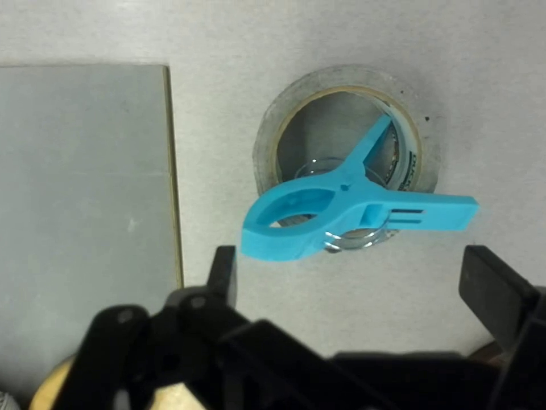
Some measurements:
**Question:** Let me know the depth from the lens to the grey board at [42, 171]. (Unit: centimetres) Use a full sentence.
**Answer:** The depth of the grey board at [42, 171] is 27.3 cm.

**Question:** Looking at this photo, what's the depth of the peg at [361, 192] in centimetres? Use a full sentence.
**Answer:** The camera is separated from the peg at [361, 192] by 21.3 cm.

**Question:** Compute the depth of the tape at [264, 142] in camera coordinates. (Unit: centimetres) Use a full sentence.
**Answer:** In camera coordinates, the tape at [264, 142] has a depth of 21.6 cm.

